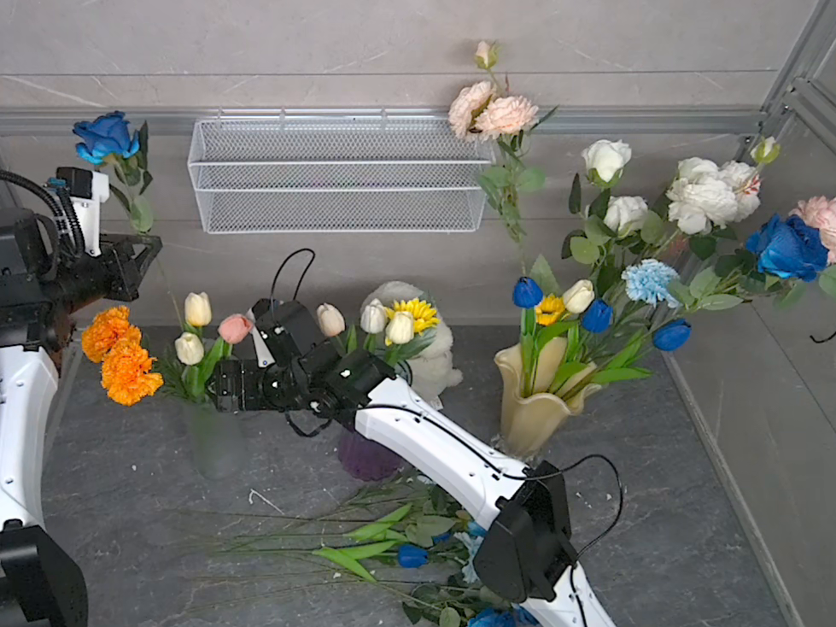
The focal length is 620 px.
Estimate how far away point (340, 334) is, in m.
0.850
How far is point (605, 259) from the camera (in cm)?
82.9
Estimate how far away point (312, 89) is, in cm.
91.2
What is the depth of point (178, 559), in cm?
92.8
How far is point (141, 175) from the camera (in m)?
0.724
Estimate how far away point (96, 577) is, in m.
0.909
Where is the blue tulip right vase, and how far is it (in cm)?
(674, 336), 75.1 cm
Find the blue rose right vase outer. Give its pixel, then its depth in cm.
(785, 246), 61.0 cm
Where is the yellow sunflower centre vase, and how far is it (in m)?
(425, 316), 0.851 m
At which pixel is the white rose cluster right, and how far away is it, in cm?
(704, 194), 73.0 cm
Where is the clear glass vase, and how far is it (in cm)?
(220, 442), 104.4 cm
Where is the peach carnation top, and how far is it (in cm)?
(475, 109), 82.2 cm
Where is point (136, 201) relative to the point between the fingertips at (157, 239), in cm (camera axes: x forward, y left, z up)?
-4.3, 1.3, 3.6
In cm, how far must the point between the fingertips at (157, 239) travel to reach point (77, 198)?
12.8
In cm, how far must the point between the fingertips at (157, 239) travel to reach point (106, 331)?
13.2
